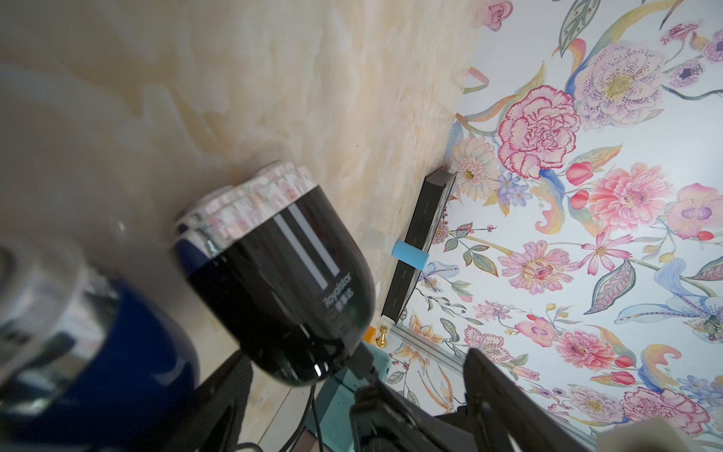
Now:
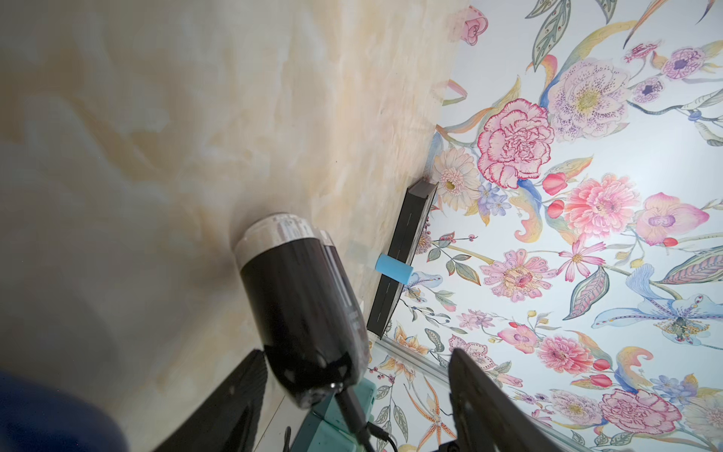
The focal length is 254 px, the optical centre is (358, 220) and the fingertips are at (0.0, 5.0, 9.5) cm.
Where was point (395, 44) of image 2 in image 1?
[415, 33]
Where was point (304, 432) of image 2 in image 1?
[323, 393]
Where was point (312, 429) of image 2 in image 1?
[331, 391]
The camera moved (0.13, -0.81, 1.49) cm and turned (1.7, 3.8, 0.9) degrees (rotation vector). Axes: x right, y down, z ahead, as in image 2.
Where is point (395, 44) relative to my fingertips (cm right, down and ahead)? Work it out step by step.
In image 1: (415, 33)
Lens distortion: small
With the camera's turn undone = (415, 33) rotated by (-1.7, -3.8, -0.9) degrees = (394, 46)
Shift in y = 46 - 44 = 2 px, too small to triangulate
Estimated depth ≈ 18.9 cm
Right of the camera ≈ 2.8 cm
Down from the camera ≈ -12.3 cm
Offset = (right, down, depth) - fingertips = (2.8, -12.3, 18.9) - (0.0, 5.0, 9.5) = (2.8, -17.3, 9.4) cm
Between the fingers? no
